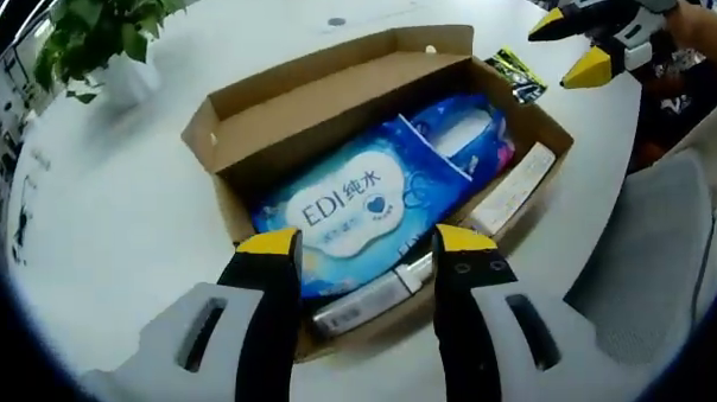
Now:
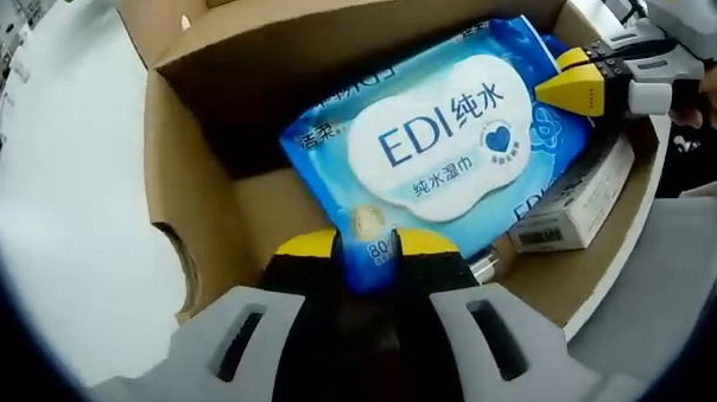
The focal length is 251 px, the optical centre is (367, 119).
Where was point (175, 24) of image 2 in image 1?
[209, 141]
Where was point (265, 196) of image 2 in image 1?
hidden
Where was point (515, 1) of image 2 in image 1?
[417, 84]
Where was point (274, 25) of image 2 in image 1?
[271, 145]
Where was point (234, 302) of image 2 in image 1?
on the gripper
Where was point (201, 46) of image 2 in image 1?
[236, 160]
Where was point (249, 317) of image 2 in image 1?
on the gripper
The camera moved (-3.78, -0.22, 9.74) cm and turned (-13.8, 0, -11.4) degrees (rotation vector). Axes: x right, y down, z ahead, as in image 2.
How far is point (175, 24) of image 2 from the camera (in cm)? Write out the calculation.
Same point in image 1: (209, 141)
Lens distortion: too large to triangulate
Depth ~ 10.7 cm
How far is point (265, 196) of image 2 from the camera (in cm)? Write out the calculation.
Same point in image 1: hidden, so can't triangulate
Depth ~ 13.9 cm
